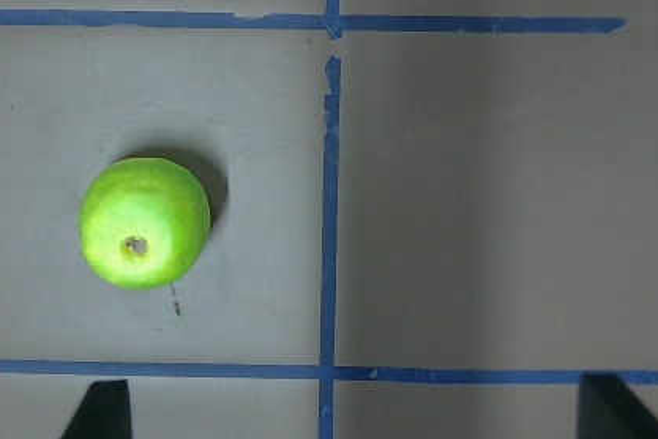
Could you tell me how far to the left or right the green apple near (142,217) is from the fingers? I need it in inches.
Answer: 4.0 in to the left
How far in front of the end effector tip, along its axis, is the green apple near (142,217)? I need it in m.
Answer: 0.259 m
